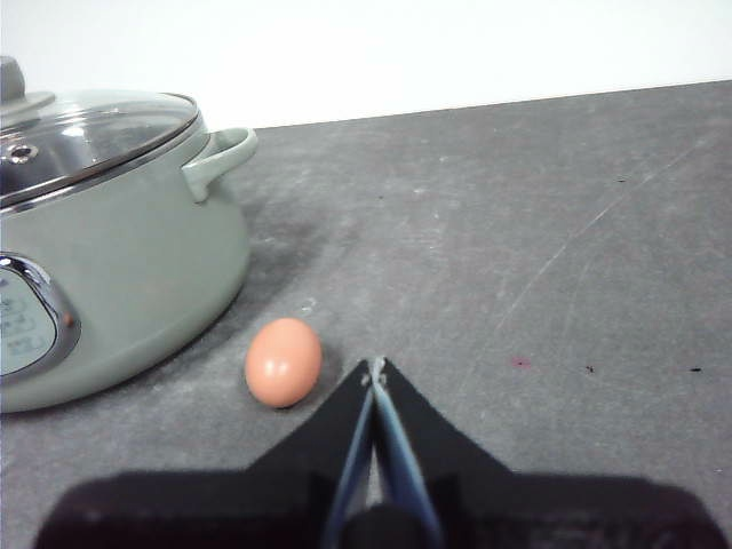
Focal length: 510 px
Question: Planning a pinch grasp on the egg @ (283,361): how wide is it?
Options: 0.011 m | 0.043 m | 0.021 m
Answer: 0.043 m

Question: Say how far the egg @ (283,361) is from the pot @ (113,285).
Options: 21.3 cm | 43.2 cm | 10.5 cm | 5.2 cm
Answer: 10.5 cm

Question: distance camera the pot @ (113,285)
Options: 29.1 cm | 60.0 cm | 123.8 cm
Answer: 29.1 cm

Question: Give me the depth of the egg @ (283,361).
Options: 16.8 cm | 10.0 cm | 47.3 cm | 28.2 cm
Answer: 28.2 cm

